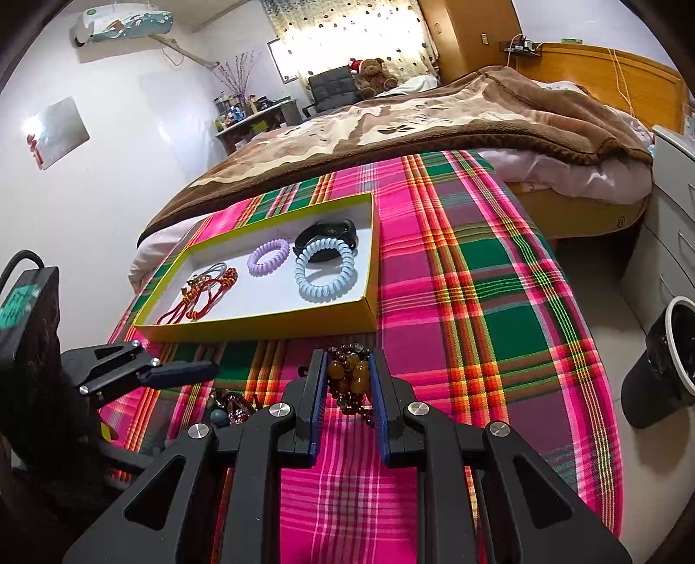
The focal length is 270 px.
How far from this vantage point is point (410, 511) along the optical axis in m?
0.094

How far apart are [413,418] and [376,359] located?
0.126 feet

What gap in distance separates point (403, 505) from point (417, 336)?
10.5 centimetres

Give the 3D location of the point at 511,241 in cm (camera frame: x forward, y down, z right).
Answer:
(19.4, -4.3, 14.2)

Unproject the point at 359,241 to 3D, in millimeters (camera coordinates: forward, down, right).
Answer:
(259, -49, 14)

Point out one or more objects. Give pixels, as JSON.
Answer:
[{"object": "brown blanket", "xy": [435, 122]}, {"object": "pale blue coil band", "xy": [324, 278]}, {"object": "grey hair tie", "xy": [215, 270]}, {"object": "lilac coil band", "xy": [268, 257]}]

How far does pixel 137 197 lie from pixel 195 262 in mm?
1566

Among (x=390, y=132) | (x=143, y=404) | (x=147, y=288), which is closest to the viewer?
(x=143, y=404)

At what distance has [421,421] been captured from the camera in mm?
71

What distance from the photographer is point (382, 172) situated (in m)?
0.366

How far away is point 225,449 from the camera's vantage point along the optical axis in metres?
0.061

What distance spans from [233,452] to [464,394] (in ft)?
0.395

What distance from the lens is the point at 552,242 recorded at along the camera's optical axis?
562 mm

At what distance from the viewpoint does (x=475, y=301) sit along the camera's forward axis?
171mm

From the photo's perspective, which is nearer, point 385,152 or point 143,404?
point 143,404

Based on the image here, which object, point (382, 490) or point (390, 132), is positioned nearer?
point (382, 490)

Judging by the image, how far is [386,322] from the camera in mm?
183

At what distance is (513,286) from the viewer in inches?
6.55
